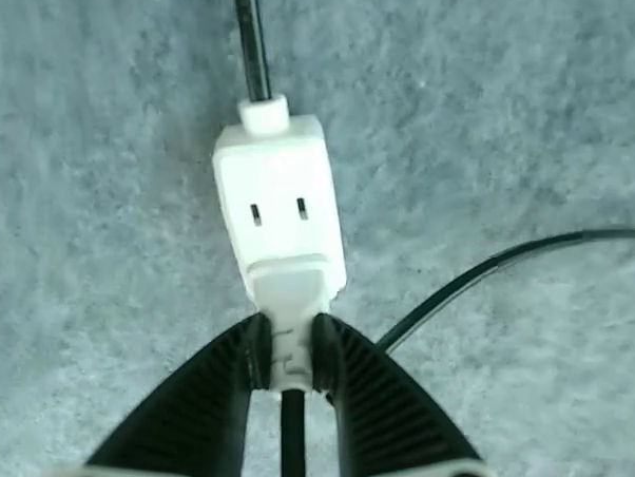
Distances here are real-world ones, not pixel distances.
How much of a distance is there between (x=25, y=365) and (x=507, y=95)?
0.17m

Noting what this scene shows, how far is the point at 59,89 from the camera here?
0.368ft

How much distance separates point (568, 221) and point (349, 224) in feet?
0.15

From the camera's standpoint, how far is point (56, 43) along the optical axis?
107 millimetres

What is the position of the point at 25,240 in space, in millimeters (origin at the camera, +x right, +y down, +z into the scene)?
(-84, 0, 138)

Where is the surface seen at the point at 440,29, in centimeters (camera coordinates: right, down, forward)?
(2.3, -3.9, 8.8)

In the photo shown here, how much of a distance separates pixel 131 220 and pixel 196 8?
0.06m

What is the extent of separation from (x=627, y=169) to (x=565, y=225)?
1.6 centimetres

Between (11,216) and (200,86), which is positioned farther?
(11,216)

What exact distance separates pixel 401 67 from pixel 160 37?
0.166ft

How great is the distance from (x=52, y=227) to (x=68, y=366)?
0.06 meters

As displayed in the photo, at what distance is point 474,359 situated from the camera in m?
0.12

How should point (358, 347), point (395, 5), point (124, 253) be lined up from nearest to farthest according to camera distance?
1. point (395, 5)
2. point (358, 347)
3. point (124, 253)

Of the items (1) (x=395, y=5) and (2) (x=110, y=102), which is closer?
(1) (x=395, y=5)

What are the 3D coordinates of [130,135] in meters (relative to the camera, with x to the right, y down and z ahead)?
(-0.044, -0.024, 0.114)

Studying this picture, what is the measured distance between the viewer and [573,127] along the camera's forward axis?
0.09 m

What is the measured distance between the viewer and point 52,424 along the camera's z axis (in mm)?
182

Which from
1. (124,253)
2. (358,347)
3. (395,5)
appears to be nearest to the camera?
(395,5)

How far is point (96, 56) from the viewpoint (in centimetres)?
10.6

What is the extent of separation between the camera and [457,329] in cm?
11.9

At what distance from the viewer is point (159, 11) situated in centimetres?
9.8

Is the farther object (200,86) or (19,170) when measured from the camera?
(19,170)

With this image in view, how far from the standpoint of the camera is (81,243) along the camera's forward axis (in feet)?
0.44
